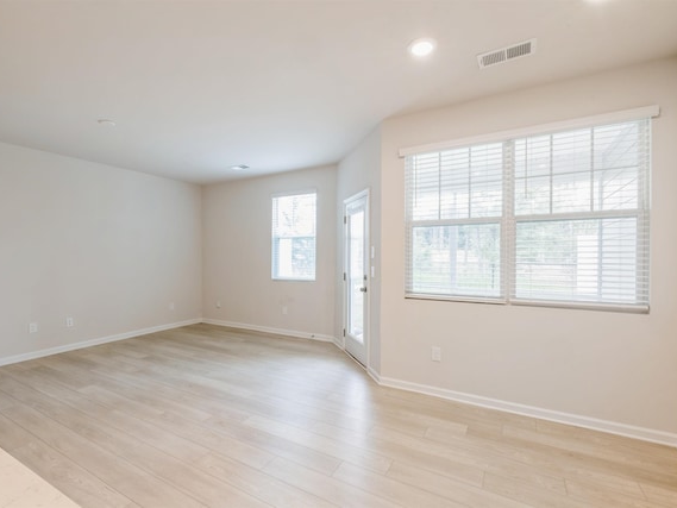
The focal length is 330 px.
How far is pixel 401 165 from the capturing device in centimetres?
327

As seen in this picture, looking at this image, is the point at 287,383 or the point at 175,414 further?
the point at 287,383

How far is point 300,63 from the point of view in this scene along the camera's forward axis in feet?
7.63

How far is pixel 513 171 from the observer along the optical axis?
284 cm

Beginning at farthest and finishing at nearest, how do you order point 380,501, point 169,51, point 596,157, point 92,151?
point 92,151 → point 596,157 → point 169,51 → point 380,501

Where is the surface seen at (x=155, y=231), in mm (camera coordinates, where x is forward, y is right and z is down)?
(5498, -3158, -385)

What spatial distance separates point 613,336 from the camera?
2.52 meters

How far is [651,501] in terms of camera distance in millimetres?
1861

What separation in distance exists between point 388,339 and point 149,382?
2515mm

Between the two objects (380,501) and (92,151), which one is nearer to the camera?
(380,501)

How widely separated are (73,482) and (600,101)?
437 centimetres

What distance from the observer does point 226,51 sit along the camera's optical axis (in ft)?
7.12

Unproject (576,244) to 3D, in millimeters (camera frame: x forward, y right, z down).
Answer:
(2648, 1861, -73)

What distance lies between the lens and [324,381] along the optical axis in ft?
11.3

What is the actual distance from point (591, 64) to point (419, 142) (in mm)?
1319

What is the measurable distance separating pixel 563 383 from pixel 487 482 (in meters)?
1.18

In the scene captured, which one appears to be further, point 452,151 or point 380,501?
point 452,151

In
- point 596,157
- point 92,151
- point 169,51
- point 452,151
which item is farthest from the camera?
point 92,151

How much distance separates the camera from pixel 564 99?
2653mm

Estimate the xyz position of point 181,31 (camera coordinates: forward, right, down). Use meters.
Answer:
(1.96, -0.96, -1.36)

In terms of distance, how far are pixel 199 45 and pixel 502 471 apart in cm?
332

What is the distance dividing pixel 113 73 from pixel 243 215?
3.50 metres

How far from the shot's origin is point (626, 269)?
250 cm
